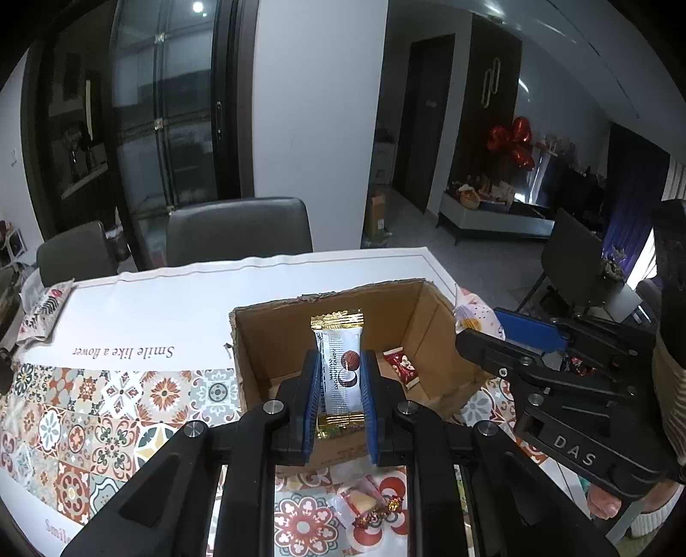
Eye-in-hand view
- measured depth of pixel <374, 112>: 1.05 m
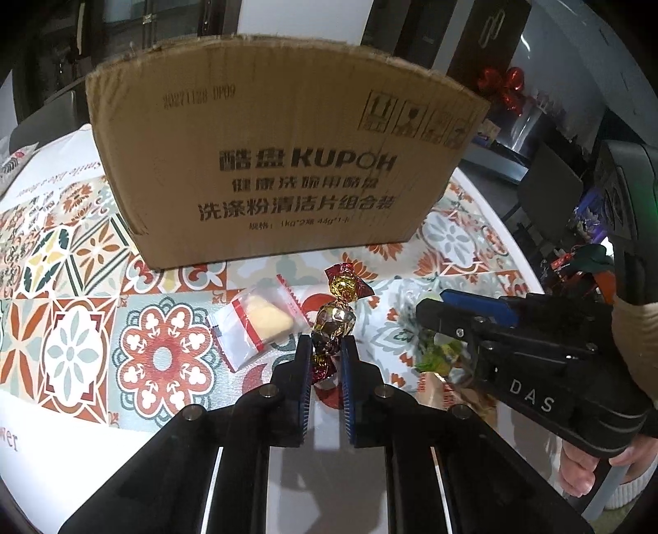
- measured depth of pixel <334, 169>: 0.14 m
